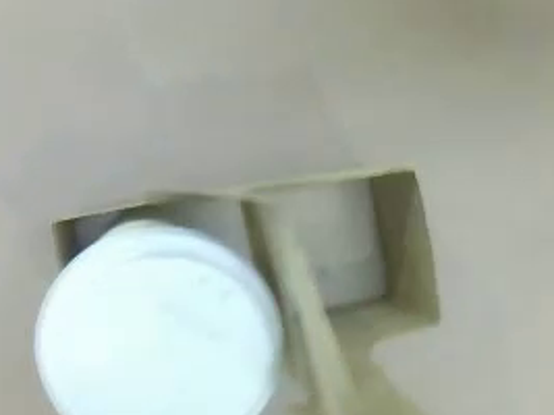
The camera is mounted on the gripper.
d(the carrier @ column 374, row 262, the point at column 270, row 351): 0.216 m
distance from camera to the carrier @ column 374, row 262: 0.460 m
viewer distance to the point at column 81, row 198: 0.428 m
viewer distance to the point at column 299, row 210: 0.450 m
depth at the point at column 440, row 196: 0.467 m
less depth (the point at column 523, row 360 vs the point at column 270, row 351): the point at column 270, row 351
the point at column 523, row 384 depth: 0.482 m
